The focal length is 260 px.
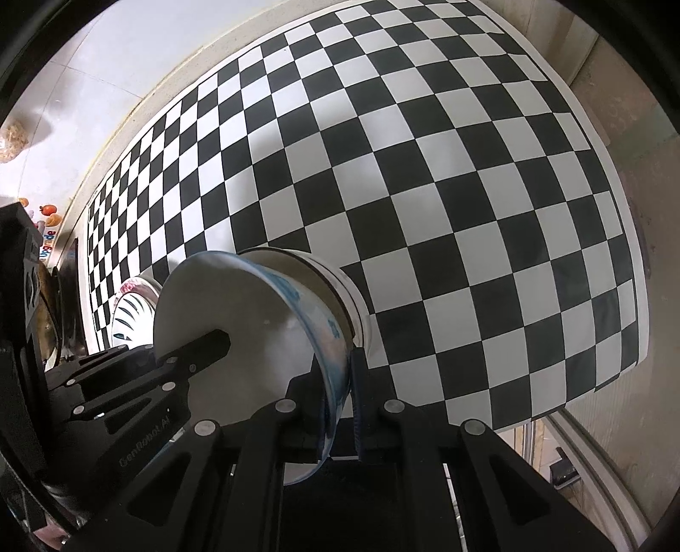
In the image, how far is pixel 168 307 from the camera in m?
0.119

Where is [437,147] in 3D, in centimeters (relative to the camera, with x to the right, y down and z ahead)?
(7.7, -11.0, 17.9)

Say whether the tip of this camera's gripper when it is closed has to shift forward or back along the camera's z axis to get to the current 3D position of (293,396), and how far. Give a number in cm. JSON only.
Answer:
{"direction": "back", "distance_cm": 4.8}

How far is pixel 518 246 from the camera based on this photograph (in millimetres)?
164

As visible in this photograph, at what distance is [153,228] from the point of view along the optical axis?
27.1 centimetres

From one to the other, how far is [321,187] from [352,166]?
31 mm

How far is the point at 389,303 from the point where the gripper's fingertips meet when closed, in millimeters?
78

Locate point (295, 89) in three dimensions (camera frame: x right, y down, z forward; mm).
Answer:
(-47, -203, 213)

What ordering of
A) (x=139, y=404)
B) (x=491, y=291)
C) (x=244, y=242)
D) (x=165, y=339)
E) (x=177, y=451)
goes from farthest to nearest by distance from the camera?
(x=244, y=242) → (x=491, y=291) → (x=165, y=339) → (x=139, y=404) → (x=177, y=451)

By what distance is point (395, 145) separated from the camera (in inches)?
7.42

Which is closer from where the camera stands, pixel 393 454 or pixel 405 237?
pixel 393 454

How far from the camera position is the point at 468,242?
6.94 inches

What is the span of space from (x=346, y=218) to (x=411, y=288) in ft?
0.241

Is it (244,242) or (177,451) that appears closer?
(177,451)

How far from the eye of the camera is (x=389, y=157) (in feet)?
0.625

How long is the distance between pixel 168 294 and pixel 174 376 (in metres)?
0.043

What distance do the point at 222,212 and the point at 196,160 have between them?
0.090 meters

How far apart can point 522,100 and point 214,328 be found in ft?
1.021

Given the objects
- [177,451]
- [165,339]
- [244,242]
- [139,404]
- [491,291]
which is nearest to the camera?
[177,451]

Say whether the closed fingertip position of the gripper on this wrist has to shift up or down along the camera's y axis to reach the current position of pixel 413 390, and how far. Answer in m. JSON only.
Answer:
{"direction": "down", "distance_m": 0.045}

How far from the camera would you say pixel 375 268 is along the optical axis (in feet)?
0.644

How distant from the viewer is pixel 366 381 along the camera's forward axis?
90 millimetres

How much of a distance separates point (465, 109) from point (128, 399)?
29.9 centimetres

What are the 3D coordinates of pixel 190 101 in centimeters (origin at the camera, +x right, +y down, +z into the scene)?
(-21.1, -26.1, 25.8)

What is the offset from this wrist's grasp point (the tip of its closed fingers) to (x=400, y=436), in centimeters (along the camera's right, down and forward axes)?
(1.6, 0.6, -6.4)

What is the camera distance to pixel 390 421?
71 mm

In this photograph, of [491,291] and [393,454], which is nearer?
[393,454]
